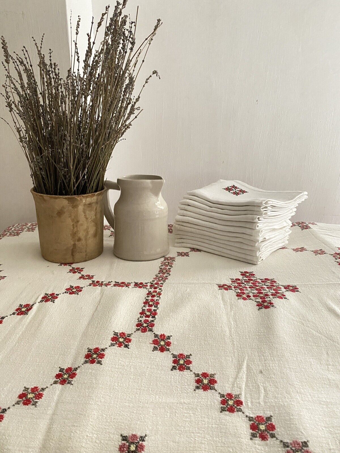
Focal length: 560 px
Edge to edge, the white ceramic pitcher spans 0.103 metres.
For the pitcher handle versus the white linen napkin at (x=246, y=194), the larger object is the white linen napkin.
The overall length of the white ceramic pitcher works out to 0.149 metres.
The longest visible dimension of the stack of folded napkins is 0.214 metres.
